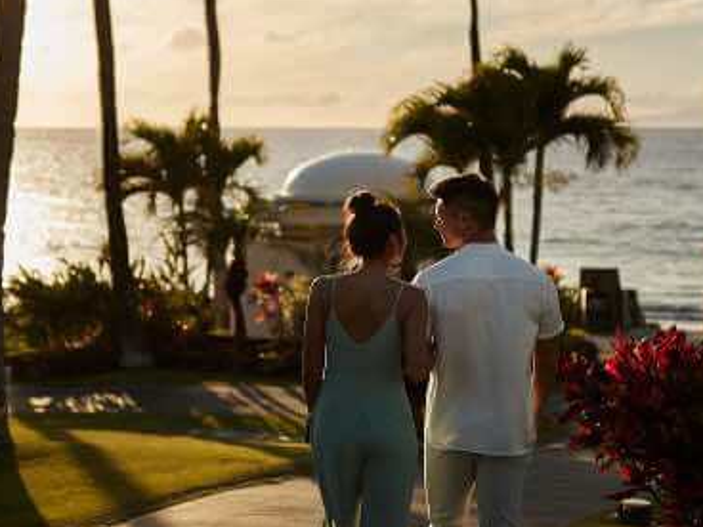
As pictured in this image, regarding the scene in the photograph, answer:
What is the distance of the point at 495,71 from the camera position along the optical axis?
27.1 m

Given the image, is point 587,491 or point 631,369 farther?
point 587,491

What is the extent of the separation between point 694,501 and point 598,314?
2738 cm

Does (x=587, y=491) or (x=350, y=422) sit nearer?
(x=350, y=422)

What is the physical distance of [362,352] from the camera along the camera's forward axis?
5.68m

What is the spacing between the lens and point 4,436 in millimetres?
13000

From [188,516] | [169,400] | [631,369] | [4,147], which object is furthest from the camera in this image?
[169,400]

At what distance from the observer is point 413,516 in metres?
9.39

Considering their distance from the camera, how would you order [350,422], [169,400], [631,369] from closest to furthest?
[350,422] → [631,369] → [169,400]

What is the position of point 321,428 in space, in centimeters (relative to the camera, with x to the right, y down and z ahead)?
(-12, 65, 576)

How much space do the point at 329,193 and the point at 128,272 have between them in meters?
12.8

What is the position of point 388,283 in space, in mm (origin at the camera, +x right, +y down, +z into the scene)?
(146, 77, 5682)

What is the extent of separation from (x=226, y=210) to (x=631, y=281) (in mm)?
53732

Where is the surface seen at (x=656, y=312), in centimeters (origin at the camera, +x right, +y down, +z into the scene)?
(1211, 192, 5752)

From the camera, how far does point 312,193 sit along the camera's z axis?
3575 cm

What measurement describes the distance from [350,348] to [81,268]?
19.0 m

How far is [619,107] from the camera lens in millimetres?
27991

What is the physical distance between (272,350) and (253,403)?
460 cm

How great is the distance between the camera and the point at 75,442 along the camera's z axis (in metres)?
13.4

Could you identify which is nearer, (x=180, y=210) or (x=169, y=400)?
(x=169, y=400)

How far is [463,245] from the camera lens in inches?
234

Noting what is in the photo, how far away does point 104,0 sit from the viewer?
73.2 ft

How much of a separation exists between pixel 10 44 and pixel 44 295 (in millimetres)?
10966
